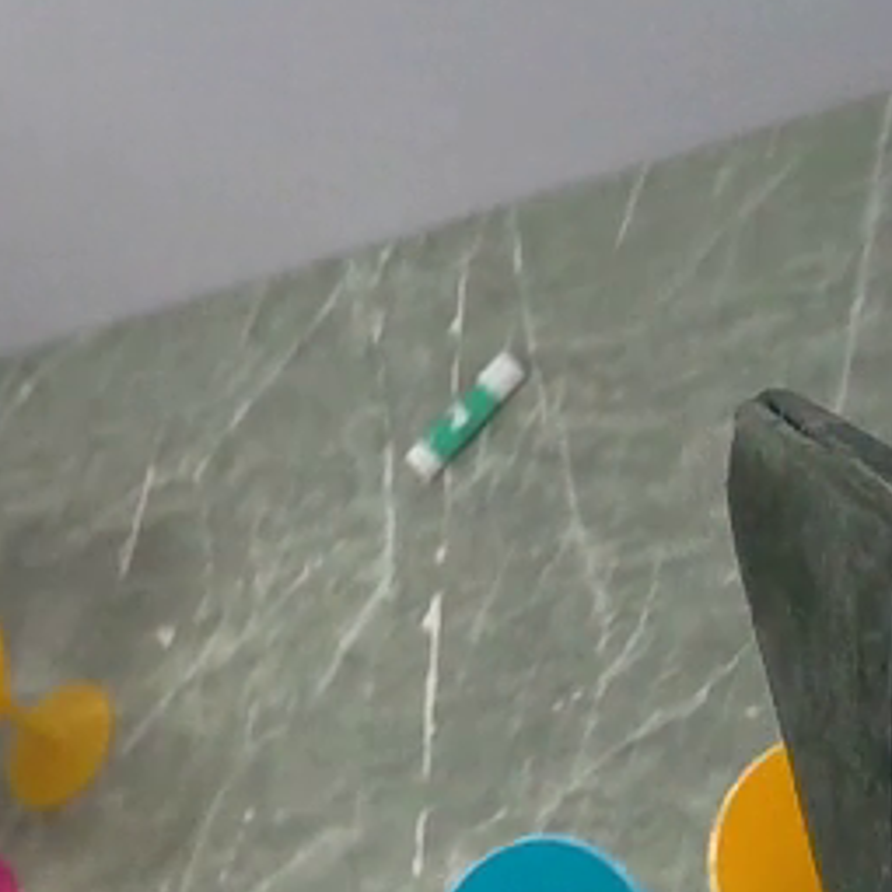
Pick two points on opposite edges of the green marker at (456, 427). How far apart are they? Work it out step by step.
Physical size: about 8.5 cm
Edge pixels: (415, 471), (518, 362)
Size in the image = sqrt((518 - 415)^2 + (471 - 362)^2) = 150 px
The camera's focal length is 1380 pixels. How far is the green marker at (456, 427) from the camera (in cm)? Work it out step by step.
Distance = focal length * physical size / size in the image = 1380 * 8.5 / 150 = 78.2 cm
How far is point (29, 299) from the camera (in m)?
1.023
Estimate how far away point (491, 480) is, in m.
0.755
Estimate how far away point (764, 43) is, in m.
0.772
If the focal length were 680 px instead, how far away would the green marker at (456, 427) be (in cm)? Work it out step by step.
Distance = focal length * physical size / size in the image = 680 * 8.5 / 150 = 38.5 cm
